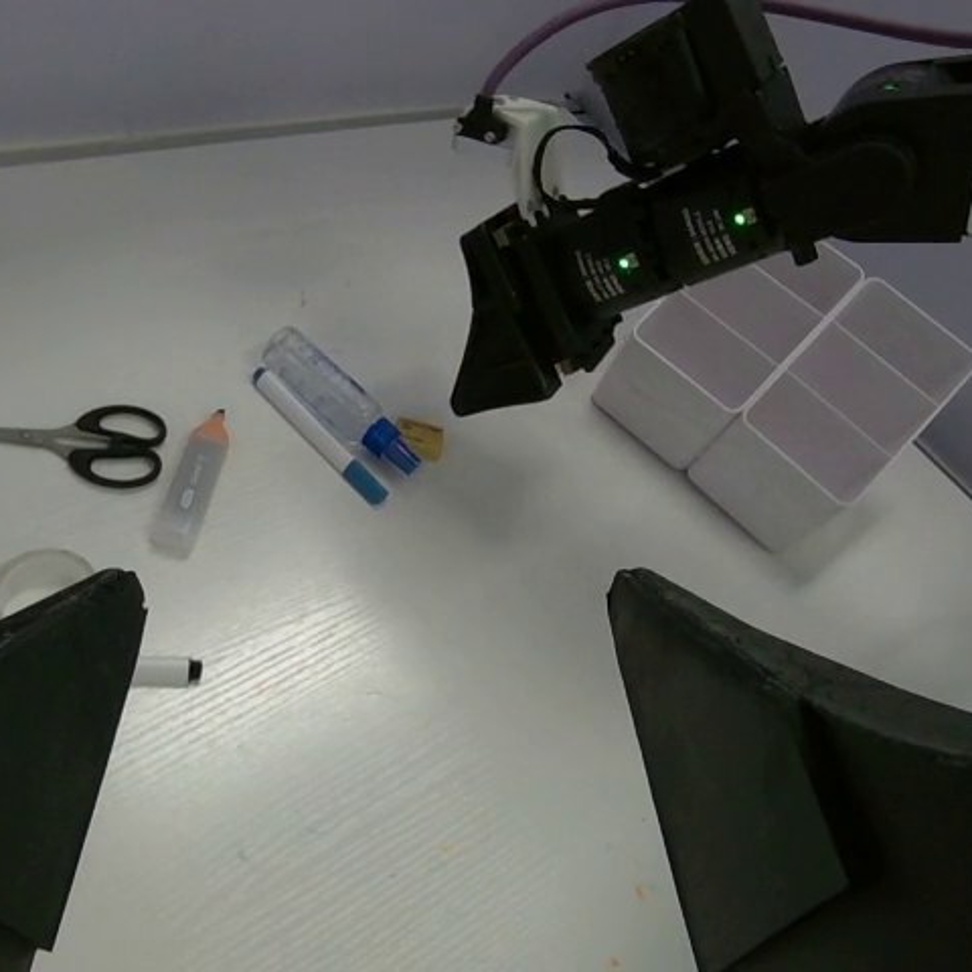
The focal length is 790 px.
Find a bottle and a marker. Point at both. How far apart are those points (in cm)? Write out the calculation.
Bottle: at (339, 399), depth ~ 50.4 cm
Marker: at (292, 410), depth ~ 51.0 cm
Offset in the image plane ~ 3.1 cm
Depth offset = 51.0 - 50.4 = 0.6 cm
Distance = sqrt(offset in the image plane**2 + depth offset**2) = sqrt(3.1**2 + 0.6**2) = 3.2 cm
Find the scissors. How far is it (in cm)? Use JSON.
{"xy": [118, 446], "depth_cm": 46.1}
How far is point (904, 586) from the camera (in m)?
0.592
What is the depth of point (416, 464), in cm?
50.0
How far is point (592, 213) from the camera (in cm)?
40.5
